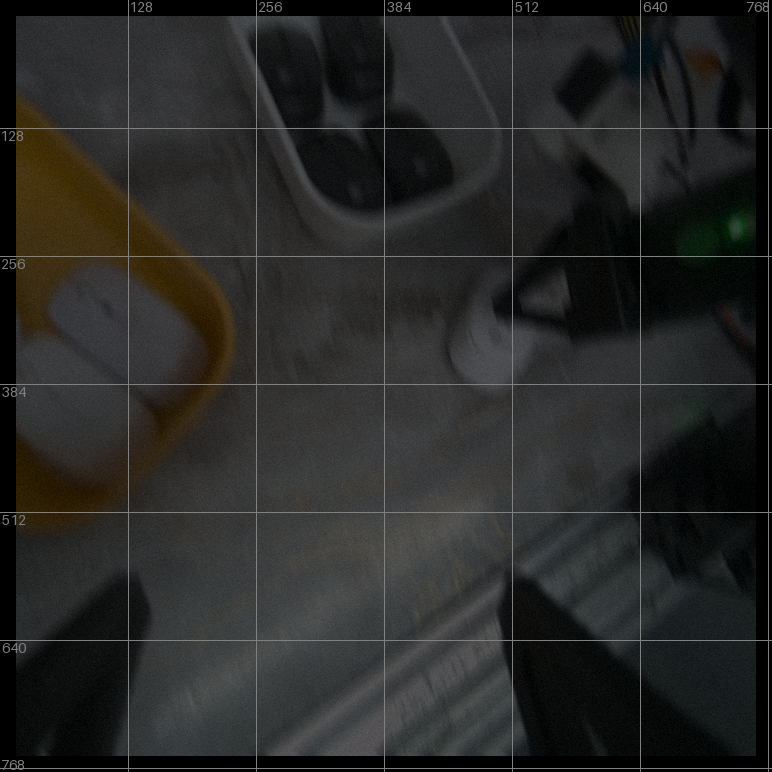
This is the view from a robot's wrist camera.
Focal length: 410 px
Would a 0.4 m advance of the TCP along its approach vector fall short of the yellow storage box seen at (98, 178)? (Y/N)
N
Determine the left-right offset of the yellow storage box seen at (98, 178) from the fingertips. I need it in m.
left by 0.138
